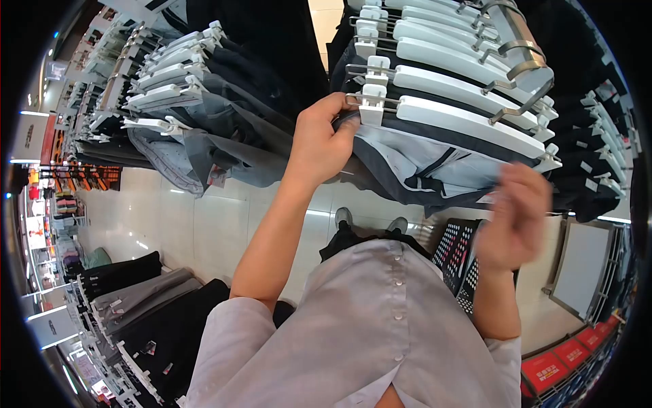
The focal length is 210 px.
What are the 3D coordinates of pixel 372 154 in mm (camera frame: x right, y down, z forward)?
(62, -69, 274)

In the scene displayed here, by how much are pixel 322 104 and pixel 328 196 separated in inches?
45.38

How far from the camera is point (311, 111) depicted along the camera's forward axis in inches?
7.72

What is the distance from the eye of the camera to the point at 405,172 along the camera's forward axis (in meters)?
0.345

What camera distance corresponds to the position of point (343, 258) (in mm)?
445

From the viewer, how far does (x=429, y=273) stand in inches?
13.18

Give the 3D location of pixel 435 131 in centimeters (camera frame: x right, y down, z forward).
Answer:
(12.2, -8.3, 20.2)

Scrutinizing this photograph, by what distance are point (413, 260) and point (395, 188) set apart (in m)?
0.157

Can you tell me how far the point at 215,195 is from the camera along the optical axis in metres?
1.537

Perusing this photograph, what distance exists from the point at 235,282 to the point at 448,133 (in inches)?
13.68

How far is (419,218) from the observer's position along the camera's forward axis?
1276 mm

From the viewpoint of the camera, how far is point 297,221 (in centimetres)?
25.2

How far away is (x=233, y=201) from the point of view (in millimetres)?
1500

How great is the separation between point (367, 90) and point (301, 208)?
0.150 metres

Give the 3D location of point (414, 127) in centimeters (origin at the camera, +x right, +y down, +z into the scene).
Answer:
(9.8, -8.7, 20.8)

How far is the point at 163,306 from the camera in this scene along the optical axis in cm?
103.6

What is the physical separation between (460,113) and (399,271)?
0.273 metres
